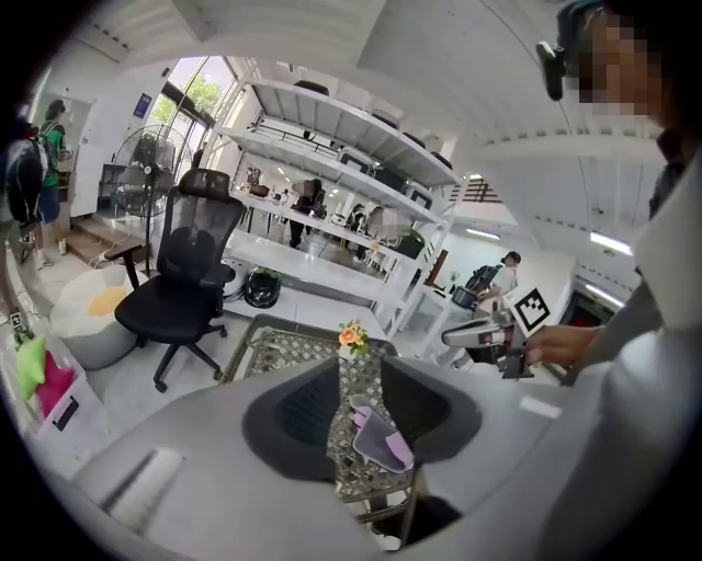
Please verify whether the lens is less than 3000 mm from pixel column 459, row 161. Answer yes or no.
yes
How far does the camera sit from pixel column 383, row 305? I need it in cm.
203.6
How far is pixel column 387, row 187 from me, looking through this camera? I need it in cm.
108.5
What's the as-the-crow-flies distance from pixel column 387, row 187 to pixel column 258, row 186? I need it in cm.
243.7
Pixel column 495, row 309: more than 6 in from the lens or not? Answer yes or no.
yes
